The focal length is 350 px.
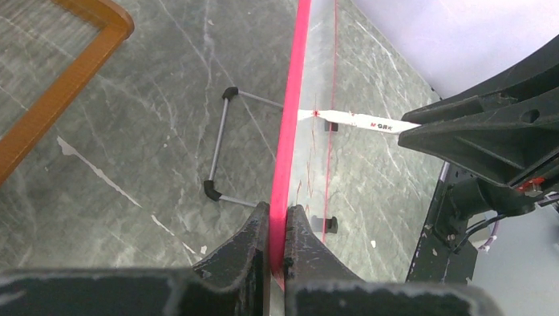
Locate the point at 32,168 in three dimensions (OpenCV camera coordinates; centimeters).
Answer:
(-22.0, 0.9, 31.7)

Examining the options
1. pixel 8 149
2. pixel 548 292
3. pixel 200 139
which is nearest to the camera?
pixel 8 149

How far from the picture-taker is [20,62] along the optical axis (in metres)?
0.347

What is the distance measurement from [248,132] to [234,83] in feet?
0.243

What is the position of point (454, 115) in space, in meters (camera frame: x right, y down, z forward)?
(0.119, -0.029, 0.229)

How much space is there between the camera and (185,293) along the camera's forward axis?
3.6 centimetres

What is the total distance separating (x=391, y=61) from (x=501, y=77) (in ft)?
1.710

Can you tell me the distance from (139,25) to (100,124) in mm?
145

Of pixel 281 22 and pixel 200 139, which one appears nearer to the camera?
pixel 200 139

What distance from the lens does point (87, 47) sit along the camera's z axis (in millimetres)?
386

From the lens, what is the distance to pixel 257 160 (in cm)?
43.9

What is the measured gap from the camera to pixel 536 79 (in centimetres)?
19.6

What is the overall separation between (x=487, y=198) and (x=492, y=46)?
34.3cm

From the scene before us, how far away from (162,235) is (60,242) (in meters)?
0.085

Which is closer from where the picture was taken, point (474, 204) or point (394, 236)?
point (394, 236)

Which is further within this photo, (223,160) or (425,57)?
(425,57)

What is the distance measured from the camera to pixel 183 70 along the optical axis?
43.8 cm

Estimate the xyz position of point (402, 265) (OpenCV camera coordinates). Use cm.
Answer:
(18.1, 15.9, 49.3)

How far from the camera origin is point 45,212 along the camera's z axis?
0.308 metres

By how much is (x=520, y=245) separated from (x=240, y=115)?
0.638 m

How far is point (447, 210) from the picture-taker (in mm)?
582

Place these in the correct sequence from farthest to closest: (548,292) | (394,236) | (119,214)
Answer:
(548,292) > (394,236) > (119,214)

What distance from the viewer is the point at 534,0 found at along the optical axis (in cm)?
60.2
